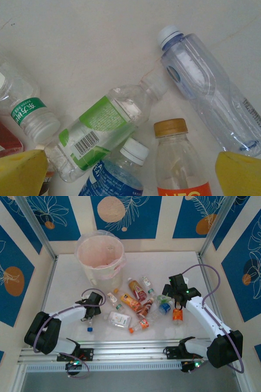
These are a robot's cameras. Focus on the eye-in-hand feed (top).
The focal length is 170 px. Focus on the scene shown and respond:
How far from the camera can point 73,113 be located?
0.251 m

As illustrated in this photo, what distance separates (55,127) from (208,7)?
11.38 inches

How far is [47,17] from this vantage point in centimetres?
28.1

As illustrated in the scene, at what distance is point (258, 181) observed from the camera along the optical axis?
6.6 centimetres

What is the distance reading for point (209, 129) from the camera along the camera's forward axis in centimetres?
20.9

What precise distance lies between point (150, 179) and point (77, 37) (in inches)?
9.35

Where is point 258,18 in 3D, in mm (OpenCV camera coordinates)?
(194, -121, 258)

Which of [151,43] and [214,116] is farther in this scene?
[151,43]

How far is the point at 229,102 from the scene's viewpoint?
0.189m

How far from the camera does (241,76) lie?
0.803ft

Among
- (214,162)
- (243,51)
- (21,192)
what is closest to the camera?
(21,192)

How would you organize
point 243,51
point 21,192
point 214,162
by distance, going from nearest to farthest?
1. point 21,192
2. point 214,162
3. point 243,51

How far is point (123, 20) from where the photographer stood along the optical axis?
271 mm

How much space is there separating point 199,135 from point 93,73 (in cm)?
17.6

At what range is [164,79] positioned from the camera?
251mm

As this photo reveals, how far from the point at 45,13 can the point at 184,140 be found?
0.294 m

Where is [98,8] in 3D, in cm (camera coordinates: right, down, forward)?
(-5.2, -14.7, 27.8)

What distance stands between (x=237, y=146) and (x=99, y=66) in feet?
0.682

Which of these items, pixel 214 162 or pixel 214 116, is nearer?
pixel 214 116

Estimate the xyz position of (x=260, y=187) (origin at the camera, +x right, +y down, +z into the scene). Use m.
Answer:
(0.049, 0.034, 0.065)

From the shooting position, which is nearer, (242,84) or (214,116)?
(214,116)

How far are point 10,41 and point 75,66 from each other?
12.3 centimetres

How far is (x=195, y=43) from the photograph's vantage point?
0.207 metres
